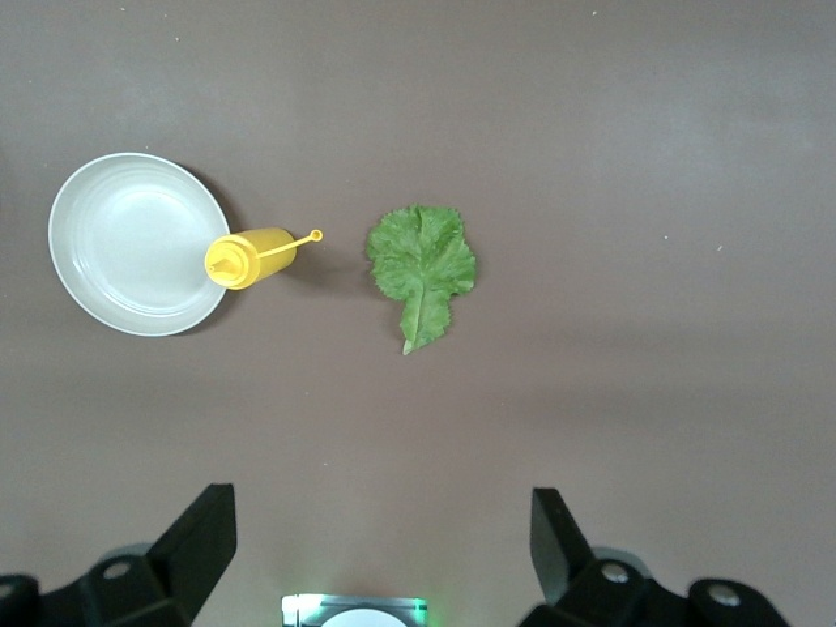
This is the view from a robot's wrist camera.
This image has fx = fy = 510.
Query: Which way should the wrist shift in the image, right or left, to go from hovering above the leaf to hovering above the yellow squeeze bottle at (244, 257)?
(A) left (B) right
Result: (A)
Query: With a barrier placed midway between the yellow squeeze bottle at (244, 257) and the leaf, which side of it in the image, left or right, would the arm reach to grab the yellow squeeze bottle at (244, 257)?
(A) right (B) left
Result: (B)
